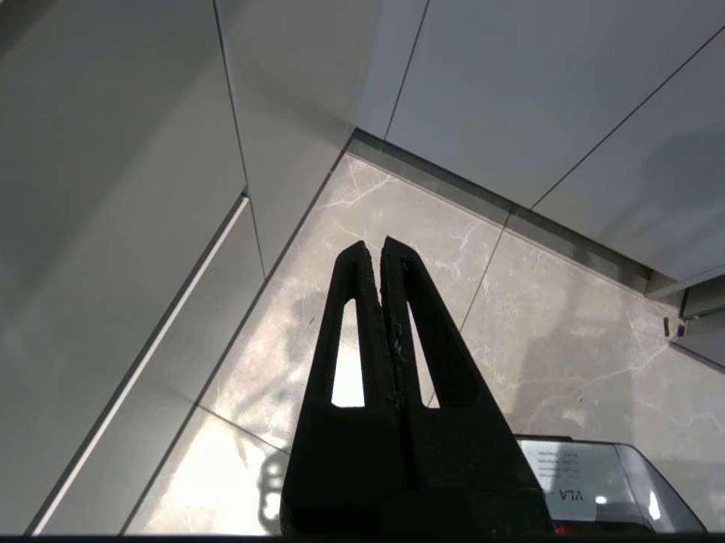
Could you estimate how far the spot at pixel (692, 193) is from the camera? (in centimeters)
About 76.4cm
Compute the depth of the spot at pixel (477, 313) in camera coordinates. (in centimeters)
About 95.9cm
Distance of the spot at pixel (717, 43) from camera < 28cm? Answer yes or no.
No
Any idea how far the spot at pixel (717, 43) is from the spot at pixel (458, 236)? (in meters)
About 0.511m
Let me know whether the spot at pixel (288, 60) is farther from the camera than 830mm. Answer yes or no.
No
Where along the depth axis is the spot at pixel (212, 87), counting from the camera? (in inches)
About 14.1in
